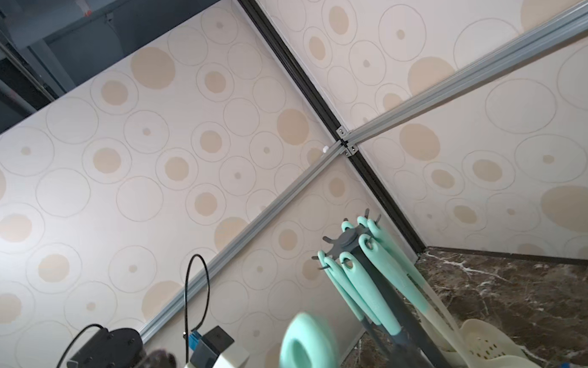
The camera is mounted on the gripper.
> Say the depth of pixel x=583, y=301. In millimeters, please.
519 mm.
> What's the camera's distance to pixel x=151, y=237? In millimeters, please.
682 mm.
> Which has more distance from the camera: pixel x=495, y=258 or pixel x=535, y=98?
Pixel x=495, y=258.
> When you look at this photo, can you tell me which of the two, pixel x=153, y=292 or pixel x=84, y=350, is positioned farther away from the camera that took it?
Pixel x=153, y=292.
